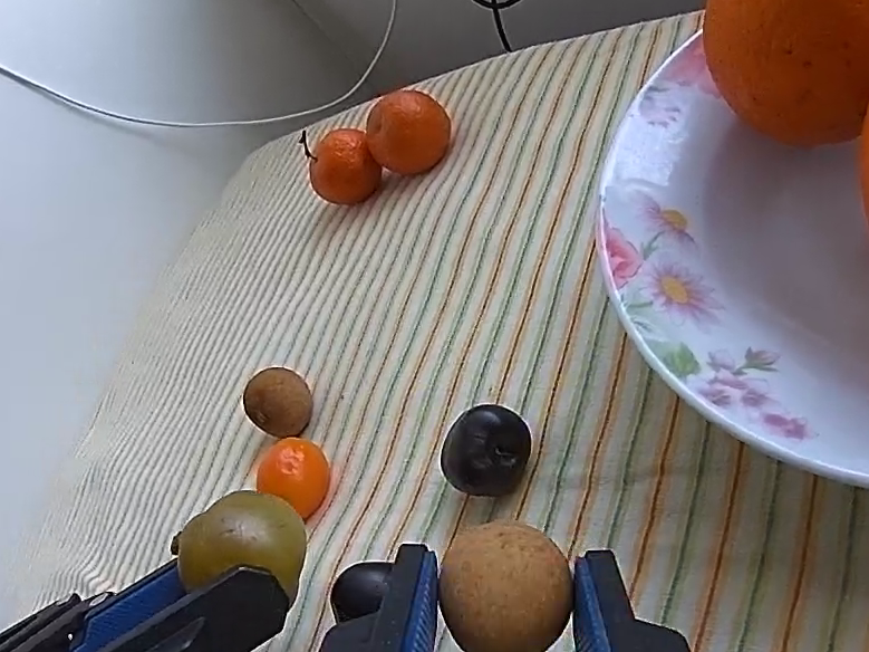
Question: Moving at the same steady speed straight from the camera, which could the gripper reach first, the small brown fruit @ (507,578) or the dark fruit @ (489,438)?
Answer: The small brown fruit

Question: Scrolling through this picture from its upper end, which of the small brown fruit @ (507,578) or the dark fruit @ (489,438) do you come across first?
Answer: The dark fruit

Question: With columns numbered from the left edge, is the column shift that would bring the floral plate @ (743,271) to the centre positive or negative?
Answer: Negative

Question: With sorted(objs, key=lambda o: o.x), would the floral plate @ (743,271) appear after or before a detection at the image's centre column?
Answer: After

